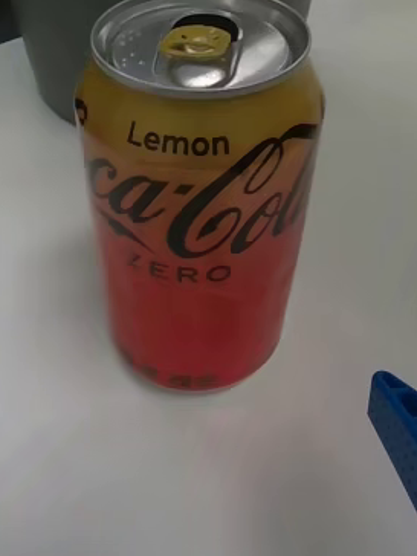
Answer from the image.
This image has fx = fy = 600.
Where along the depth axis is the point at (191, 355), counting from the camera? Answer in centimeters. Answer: 19.1 centimetres
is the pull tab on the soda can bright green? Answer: no, the pull tab is yellow, not green.
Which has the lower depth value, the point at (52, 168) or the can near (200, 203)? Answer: the can near (200, 203)
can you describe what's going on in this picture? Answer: a lemon coca-cola zero can is standing upright on a white surface. there's a dark gray rounded object behind it, and part of a blue piece pokes in at the right edge.
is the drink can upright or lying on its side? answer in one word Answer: upright
